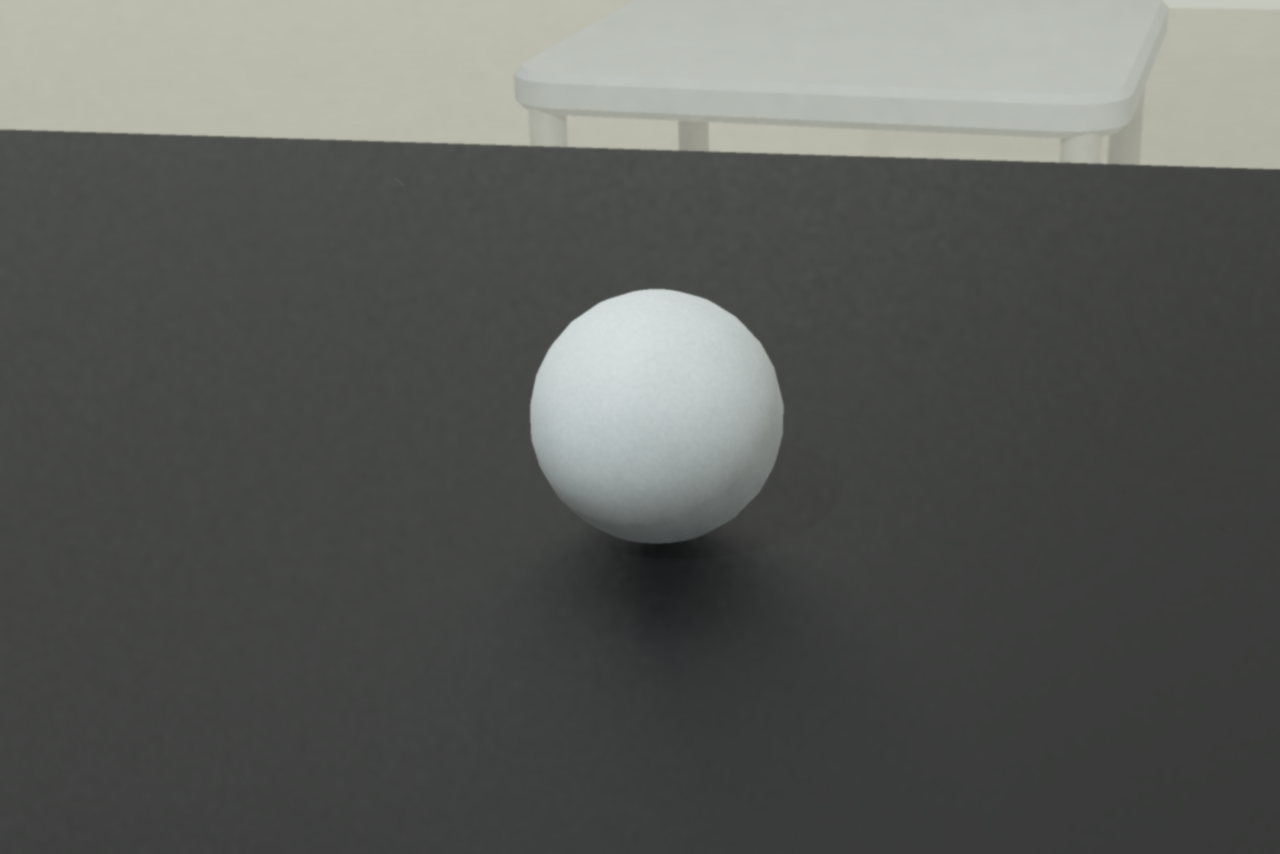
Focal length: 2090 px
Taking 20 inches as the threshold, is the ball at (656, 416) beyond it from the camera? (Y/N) N.
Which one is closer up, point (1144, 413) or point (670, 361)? point (670, 361)
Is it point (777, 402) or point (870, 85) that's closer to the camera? point (777, 402)
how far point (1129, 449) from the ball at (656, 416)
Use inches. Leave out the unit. 4.2
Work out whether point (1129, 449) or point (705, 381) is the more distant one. point (1129, 449)
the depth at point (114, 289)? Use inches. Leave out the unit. 19.8
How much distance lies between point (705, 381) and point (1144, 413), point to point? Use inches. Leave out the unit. 4.6
